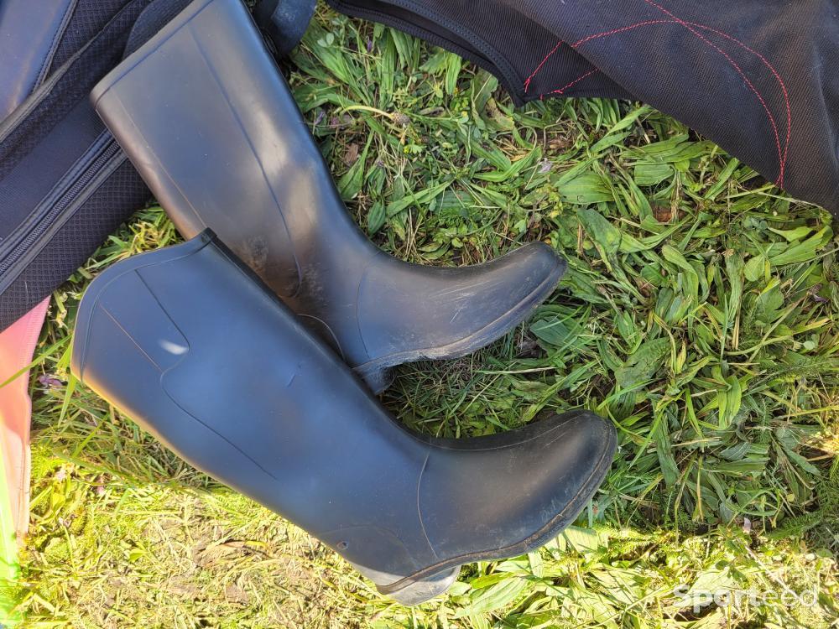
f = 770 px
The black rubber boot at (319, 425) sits six hundred eighty-six millimetres from the camera.
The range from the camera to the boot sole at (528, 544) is seven hundred two millimetres.
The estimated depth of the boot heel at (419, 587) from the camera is seven hundred thirty-seven millimetres.
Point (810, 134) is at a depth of six hundred fifty-one millimetres.
